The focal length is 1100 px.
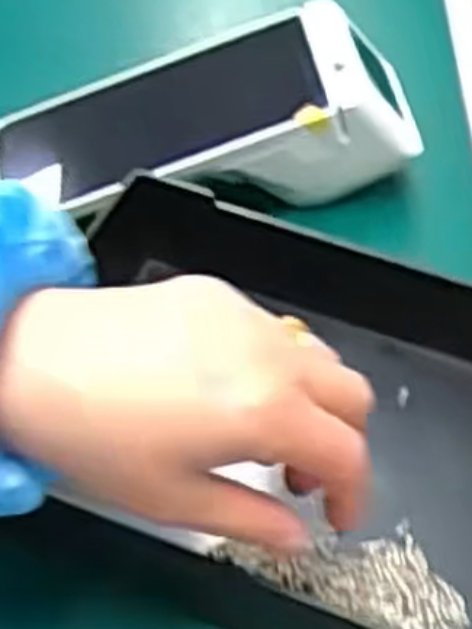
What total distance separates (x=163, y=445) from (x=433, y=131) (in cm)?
49.6

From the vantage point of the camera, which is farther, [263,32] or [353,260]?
[263,32]

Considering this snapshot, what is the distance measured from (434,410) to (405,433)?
0.017 meters

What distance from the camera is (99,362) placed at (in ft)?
1.044

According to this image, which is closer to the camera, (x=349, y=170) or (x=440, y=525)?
(x=440, y=525)

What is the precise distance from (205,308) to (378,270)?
146 mm

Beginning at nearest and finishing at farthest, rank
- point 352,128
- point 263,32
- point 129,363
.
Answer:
point 129,363, point 352,128, point 263,32

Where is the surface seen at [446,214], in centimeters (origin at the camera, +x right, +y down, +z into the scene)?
(14.9, -7.0, 78.2)

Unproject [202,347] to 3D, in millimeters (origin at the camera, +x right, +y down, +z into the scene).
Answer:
(-10, 10, 322)

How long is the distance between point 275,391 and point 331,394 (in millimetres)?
27

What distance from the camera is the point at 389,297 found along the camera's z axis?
0.468 meters

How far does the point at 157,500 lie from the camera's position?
1.056 feet

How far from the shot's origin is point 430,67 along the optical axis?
72.7 centimetres

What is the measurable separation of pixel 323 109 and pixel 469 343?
0.419ft

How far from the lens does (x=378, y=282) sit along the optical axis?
0.466 m

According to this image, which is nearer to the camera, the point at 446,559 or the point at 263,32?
the point at 446,559

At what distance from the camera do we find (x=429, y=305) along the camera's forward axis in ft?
1.520

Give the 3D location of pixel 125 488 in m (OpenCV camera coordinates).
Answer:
(-0.032, 0.051, 0.321)

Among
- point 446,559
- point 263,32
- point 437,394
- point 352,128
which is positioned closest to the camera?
point 446,559

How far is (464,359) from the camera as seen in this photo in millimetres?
474

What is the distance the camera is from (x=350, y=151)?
516 mm

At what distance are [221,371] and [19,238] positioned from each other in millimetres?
71

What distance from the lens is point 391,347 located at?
1.582 ft
